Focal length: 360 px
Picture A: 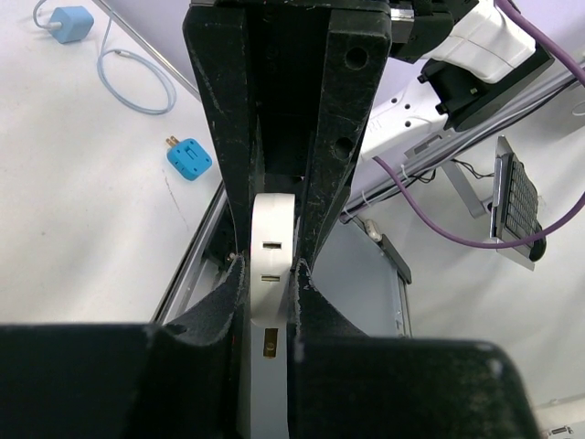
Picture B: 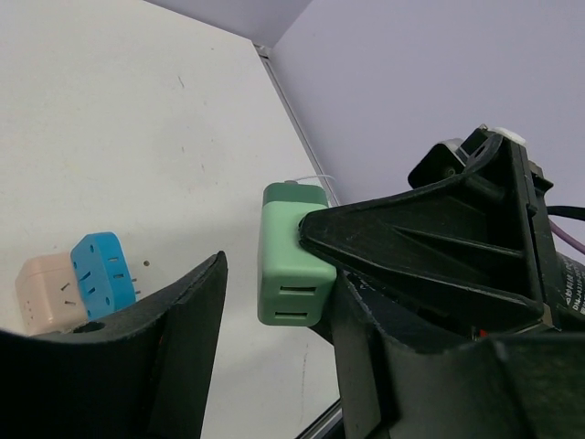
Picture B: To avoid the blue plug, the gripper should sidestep right.
